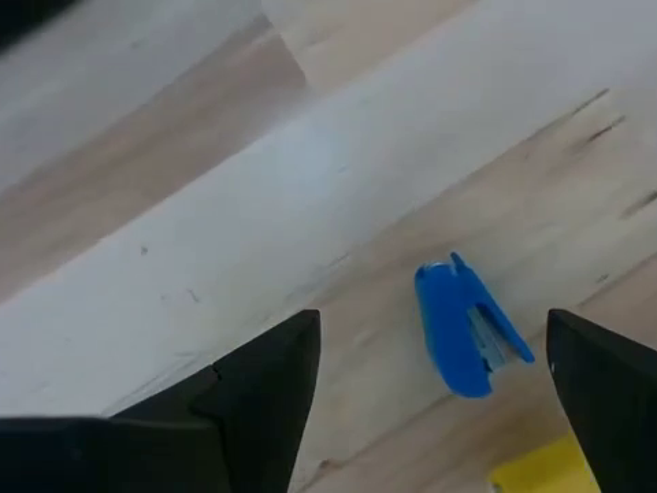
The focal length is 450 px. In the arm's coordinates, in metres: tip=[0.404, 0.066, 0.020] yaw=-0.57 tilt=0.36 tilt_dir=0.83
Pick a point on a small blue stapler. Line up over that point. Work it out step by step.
Small blue stapler: at (466, 329)
Where the gripper would land: (429, 319)
Error right in the picture ≈ 0.011 m
Error up in the picture ≈ -0.002 m
Picture right, in the arm's axes = (cos(yaw), sin(yaw)) = (cos(-0.57), sin(-0.57)) = (0.842, -0.540)
Picture up, in the arm's axes = (-sin(yaw), cos(yaw)) = (0.540, 0.842)
Move = error right × picture right + error up × picture up = 0.011 × (0.842, -0.540) + (-0.002) × (0.540, 0.842) = (0.008, -0.008) m
New position = tip + move = (0.404, 0.066) + (0.008, -0.008) = (0.412, 0.058) m
Distance to move = √(0.008² + (-0.008)²) = 0.011 m
Lined up before the move (within 0.02 m)? 0.011 < 0.02, so yes
